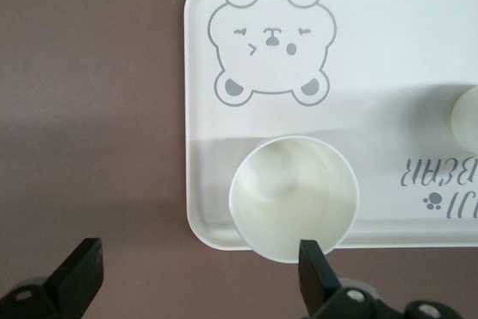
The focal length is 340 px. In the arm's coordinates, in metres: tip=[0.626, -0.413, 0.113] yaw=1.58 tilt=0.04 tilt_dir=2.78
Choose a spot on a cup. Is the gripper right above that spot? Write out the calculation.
Cup: pixel (472, 118)
Spot straight below the gripper: (207, 200)
Gap right in the picture ≈ 0.206 m
Gap up in the picture ≈ 0.062 m
Picture right, in the arm's axes = (cos(yaw), sin(yaw)) = (cos(1.58), sin(1.58)) = (-0.009, 1.000)
Picture up, in the arm's axes = (-sin(yaw), cos(yaw)) = (-1.000, -0.009)
Move = gap right × picture right + gap up × picture up = 0.206 × (-0.009, 1.000) + 0.062 × (-1.000, -0.009) = (-0.064, 0.205) m
Target = tip + move = (0.626, -0.413) + (-0.064, 0.205) = (0.562, -0.208) m
Distance to move = √((-0.064)² + 0.205²) = 0.215 m
Lined up (within 0.02 m)? 0.215 ≥ 0.02, so no
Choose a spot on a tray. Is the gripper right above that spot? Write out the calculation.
Tray: pixel (357, 60)
Spot straight below the gripper: (207, 200)
Gap right in the picture ≈ 0.125 m
Gap up in the picture ≈ 0.111 m
Picture right, in the arm's axes = (cos(yaw), sin(yaw)) = (cos(1.58), sin(1.58)) = (-0.009, 1.000)
Picture up, in the arm's axes = (-sin(yaw), cos(yaw)) = (-1.000, -0.009)
Move = gap right × picture right + gap up × picture up = 0.125 × (-0.009, 1.000) + 0.111 × (-1.000, -0.009) = (-0.112, 0.124) m
Target = tip + move = (0.626, -0.413) + (-0.112, 0.124) = (0.514, -0.289) m
Distance to move = √((-0.112)² + 0.124²) = 0.167 m
Lined up (within 0.02 m)? 0.167 ≥ 0.02, so no
